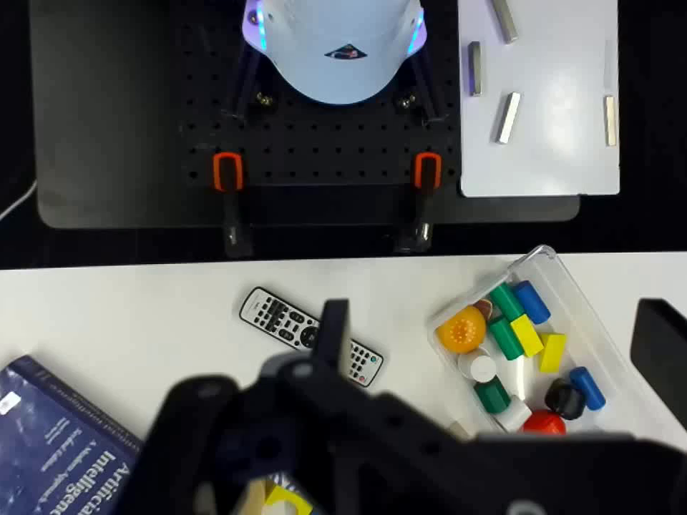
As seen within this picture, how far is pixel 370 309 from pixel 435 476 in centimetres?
62.8

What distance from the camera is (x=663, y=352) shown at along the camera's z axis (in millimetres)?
133

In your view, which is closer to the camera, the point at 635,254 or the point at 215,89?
the point at 215,89

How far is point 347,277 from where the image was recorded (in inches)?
27.53

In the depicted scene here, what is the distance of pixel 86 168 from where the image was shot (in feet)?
1.882

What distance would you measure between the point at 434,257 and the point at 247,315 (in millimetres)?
256

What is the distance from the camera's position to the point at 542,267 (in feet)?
2.344

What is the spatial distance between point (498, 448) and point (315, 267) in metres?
0.608

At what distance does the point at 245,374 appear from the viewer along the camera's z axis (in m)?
0.693

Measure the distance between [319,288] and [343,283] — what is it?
32mm

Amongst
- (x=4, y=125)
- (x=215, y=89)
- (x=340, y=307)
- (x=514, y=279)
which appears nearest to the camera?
(x=340, y=307)

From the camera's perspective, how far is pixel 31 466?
654mm

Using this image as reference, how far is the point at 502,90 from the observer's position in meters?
0.601

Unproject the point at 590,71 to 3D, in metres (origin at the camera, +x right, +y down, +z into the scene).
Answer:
(0.297, -0.224, 0.608)

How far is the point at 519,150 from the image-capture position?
1.979ft

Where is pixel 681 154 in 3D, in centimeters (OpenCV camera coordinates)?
(104.7, -31.9, 154.0)

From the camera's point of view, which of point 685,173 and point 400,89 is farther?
point 685,173

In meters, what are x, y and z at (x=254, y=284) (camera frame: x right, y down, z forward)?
(-0.113, 0.035, 0.690)

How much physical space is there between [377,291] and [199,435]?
611 mm

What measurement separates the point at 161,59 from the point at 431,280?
1.365 feet

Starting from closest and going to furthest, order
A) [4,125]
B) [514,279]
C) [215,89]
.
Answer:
[215,89] → [514,279] → [4,125]

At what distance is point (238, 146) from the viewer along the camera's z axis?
1.848 feet

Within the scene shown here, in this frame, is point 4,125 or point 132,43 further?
point 4,125
